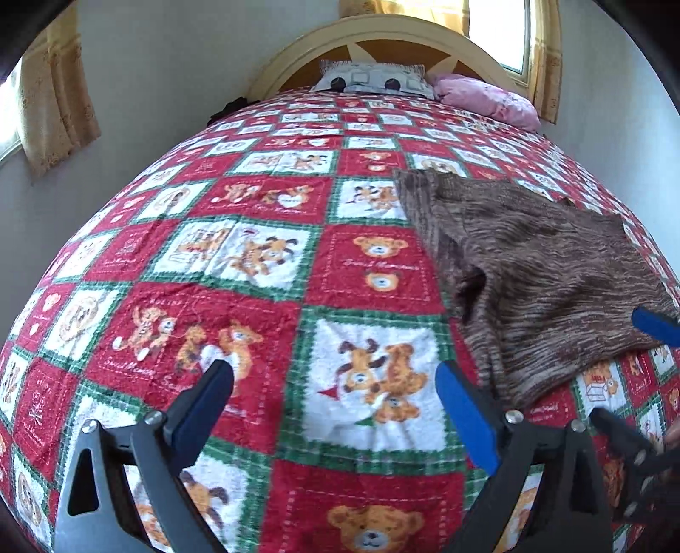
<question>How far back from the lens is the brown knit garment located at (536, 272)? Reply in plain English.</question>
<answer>6.2 in, roughly.</answer>
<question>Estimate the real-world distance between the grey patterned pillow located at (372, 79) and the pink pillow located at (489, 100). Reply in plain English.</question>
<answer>Looks like 23.5 in.</answer>
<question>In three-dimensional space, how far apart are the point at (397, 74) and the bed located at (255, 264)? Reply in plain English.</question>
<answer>Straight line: 53.6 in.</answer>
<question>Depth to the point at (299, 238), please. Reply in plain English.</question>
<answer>Maybe 8.4 in.</answer>
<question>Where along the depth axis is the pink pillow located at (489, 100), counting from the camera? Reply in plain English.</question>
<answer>Depth: 33.1 in.</answer>
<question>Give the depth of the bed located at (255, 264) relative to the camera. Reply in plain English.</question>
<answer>Estimated at 7.5 in.</answer>
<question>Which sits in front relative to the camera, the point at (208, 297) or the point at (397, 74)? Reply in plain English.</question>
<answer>Going with the point at (208, 297).</answer>
